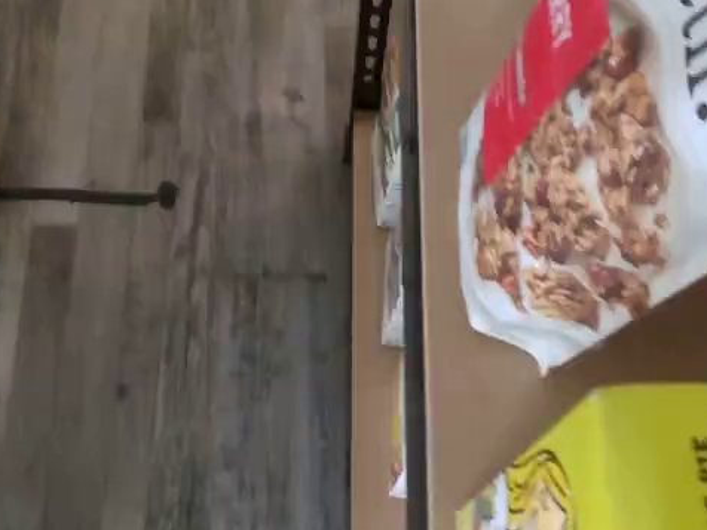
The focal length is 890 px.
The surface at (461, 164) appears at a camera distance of 0.371 metres.
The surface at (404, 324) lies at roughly 0.414 metres from the camera.
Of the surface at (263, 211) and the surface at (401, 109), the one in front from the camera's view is the surface at (401, 109).
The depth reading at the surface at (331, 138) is 1.254 metres.
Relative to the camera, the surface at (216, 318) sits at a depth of 1.125 metres.
